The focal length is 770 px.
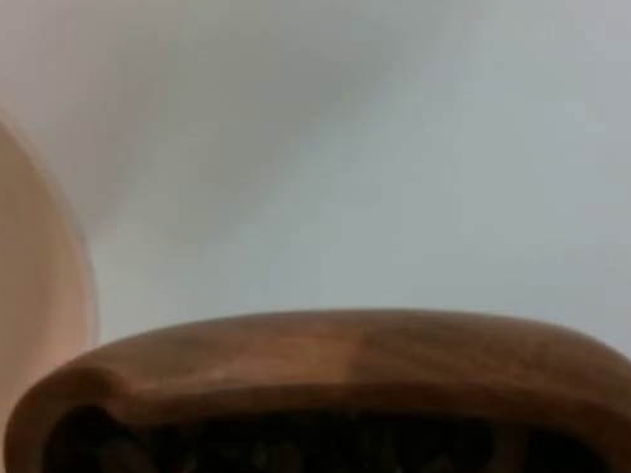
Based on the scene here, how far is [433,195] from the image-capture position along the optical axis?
1.240 ft

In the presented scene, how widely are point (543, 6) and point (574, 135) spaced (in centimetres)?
6.7

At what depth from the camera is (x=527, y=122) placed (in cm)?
39.8

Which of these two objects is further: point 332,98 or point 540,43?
point 540,43

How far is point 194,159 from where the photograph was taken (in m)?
0.330

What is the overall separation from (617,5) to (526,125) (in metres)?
0.085

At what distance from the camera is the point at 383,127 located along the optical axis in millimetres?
365

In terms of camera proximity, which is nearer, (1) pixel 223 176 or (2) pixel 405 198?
(1) pixel 223 176

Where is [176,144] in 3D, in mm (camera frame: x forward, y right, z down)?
(326, -58, -38)

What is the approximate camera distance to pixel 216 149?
33.3cm

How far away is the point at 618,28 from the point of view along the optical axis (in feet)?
1.370

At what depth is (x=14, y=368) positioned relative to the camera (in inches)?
10.71

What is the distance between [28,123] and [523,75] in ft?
0.777

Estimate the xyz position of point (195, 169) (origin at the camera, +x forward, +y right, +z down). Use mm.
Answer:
(330, -51, -28)

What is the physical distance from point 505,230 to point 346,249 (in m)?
0.091

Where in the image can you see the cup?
[346, 383]

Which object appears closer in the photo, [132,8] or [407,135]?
[132,8]

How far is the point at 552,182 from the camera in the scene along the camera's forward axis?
407 millimetres
